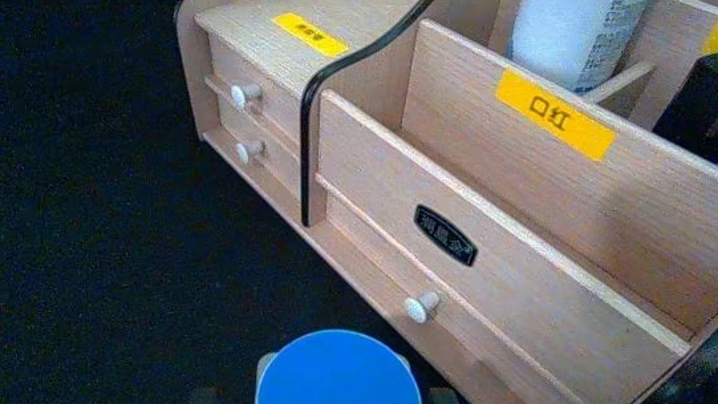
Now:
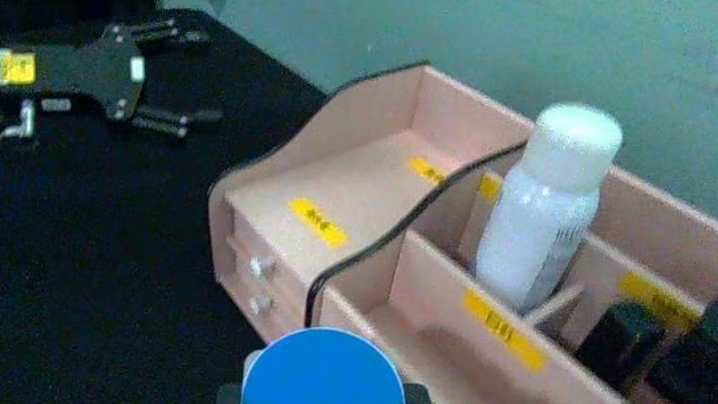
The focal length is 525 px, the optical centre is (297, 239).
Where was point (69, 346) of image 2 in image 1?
[32, 217]
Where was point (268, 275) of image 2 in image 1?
[256, 109]
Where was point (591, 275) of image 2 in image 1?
[662, 47]
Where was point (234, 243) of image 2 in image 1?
[214, 83]
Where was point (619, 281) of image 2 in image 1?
[704, 38]
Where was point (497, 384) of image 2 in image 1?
[545, 194]
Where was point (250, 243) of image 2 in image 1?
[231, 73]
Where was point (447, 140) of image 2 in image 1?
out of view
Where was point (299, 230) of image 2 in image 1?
[287, 44]
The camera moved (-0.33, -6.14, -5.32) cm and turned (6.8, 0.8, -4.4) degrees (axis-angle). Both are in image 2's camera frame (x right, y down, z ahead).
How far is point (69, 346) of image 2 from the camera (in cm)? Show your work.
Same point in image 1: (32, 217)
Lens distortion: small
Without the rotation = (32, 217) rotated by (-6.8, -0.8, 4.4) degrees = (23, 259)
Disparity in y = 259 − 346 = -87 px
Pixels from centre = 259 − 239 = 20 px
Depth = (focal length × move down − pixels from centre × move ahead) / disparity = (525 × (-6.14) − 20 × (-5.32)) / (-87) = (-3223.5 − (-106.4)) / (-87) = -3117.1 / (-87) = 35.8 cm
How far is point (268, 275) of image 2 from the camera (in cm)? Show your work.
Same point in image 1: (256, 109)
Lens distortion: small
Without the rotation = (256, 109) rotated by (-6.8, -0.8, 4.4) degrees = (257, 170)
Disparity in y = 170 − 275 = -105 px
Pixels from centre = 170 − 239 = -69 px
Depth = (focal length × move down − pixels from centre × move ahead) / disparity = (525 × (-6.14) − (-69) × (-5.32)) / (-105) = (-3223.5 − 367.08) / (-105) = -3590.58 / (-105) = 34.2 cm
